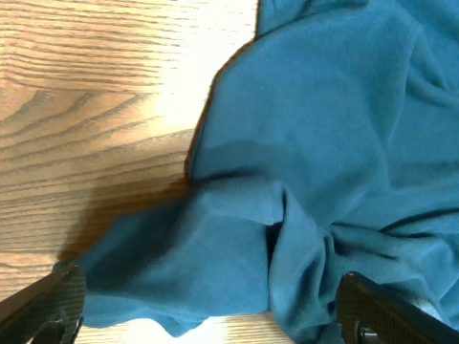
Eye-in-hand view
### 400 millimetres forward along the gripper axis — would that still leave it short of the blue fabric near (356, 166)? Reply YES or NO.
NO

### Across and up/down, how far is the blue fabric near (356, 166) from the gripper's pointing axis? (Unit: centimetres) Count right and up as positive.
11.9, -3.6

